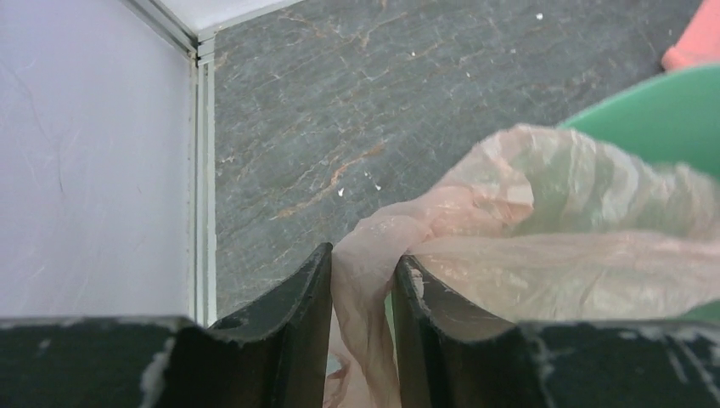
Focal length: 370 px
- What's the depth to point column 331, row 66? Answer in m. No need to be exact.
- 0.51 meters, roughly.
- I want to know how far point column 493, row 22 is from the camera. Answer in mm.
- Depth: 459 millimeters.
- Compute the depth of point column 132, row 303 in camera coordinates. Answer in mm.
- The camera is 444 millimeters from point column 132, row 303.
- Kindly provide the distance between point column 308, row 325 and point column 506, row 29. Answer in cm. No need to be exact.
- 48 centimeters or so.
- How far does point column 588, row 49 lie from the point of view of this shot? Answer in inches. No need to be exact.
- About 16 inches.
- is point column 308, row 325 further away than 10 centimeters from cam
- No.
